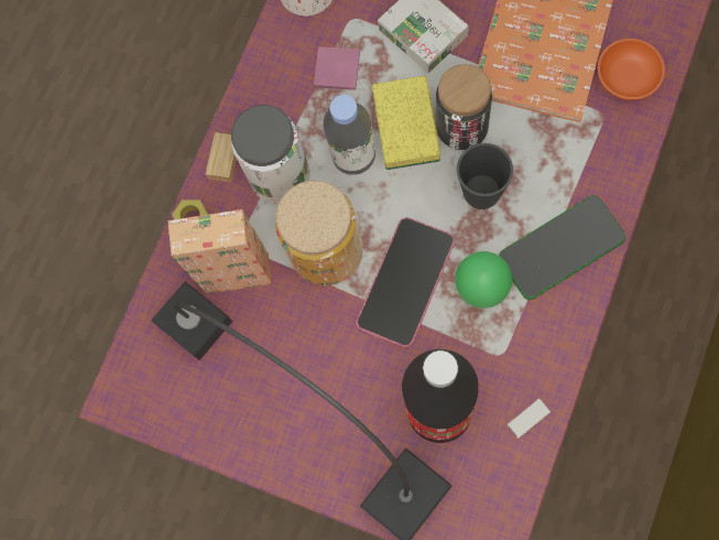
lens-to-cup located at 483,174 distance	1.25 metres
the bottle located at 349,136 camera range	1.16 metres
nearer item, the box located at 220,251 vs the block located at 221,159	The box
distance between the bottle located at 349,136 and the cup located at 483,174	0.19 metres
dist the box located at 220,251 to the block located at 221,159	0.22 metres
